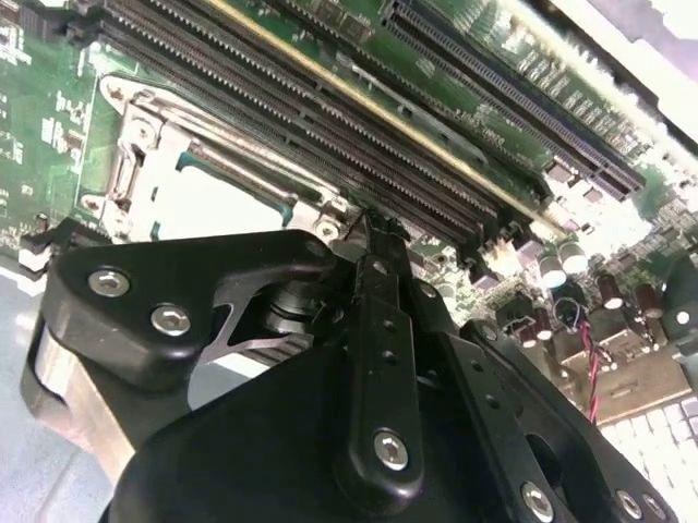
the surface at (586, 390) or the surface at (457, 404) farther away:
surface at (586, 390)
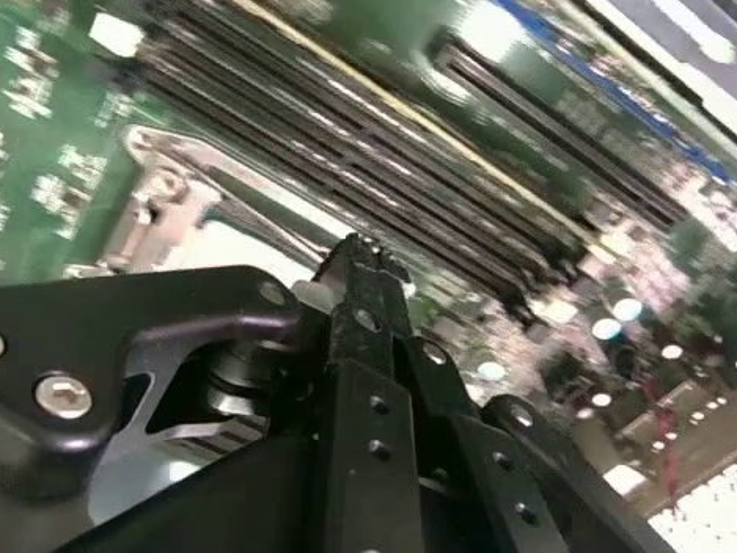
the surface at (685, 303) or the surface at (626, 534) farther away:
surface at (685, 303)
